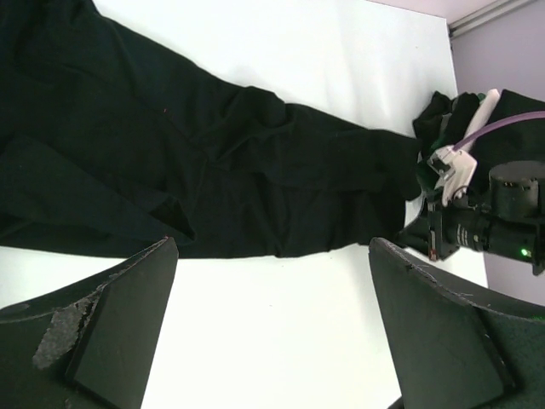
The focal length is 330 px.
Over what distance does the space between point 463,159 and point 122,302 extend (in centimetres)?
46.7

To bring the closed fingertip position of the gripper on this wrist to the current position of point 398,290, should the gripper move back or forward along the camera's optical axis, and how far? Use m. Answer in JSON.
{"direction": "back", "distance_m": 0.033}

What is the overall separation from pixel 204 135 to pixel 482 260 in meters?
0.729

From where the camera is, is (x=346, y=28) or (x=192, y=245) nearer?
(x=192, y=245)

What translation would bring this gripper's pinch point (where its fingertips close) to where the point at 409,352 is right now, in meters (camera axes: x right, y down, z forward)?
(0.046, 0.030, -0.042)

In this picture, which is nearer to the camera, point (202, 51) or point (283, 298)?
point (202, 51)

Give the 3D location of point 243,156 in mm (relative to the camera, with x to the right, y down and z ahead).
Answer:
(-38, -62, 406)

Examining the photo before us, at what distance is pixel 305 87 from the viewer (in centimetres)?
49.6

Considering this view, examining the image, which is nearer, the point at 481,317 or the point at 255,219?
the point at 481,317

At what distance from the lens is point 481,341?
70mm

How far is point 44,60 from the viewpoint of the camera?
28.9 cm

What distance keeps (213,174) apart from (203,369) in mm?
229

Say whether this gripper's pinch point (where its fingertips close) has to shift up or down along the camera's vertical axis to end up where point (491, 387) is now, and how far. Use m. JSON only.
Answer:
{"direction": "down", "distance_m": 0.020}

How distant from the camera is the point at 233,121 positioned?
0.408 metres

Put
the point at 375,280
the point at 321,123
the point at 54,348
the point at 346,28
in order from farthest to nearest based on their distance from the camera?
the point at 346,28, the point at 321,123, the point at 375,280, the point at 54,348

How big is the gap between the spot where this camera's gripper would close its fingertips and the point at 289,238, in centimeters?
30.1

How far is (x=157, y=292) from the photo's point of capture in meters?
0.126

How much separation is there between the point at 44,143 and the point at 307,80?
0.353 metres

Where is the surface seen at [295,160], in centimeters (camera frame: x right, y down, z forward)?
(2.7, -6.4, 45.9)

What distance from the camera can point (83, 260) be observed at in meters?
0.327

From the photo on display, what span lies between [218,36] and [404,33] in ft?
1.382

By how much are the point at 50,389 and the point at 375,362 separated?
1.879ft

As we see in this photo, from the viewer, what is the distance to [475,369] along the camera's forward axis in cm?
7.2

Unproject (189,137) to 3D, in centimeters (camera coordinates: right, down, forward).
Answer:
(-9.7, -7.8, 37.4)

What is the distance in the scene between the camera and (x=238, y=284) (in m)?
0.419

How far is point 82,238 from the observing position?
0.313 meters

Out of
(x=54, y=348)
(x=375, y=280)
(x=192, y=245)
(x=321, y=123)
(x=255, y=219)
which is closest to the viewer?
(x=54, y=348)
